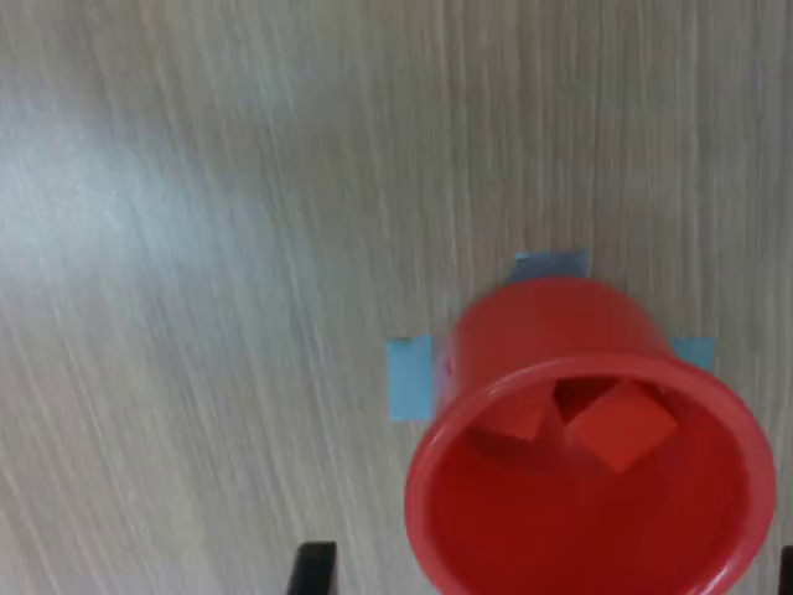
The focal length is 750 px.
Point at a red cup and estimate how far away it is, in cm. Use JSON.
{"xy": [585, 464], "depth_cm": 27.2}
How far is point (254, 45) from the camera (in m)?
0.225
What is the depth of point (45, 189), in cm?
24.6
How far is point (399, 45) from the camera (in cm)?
22.3
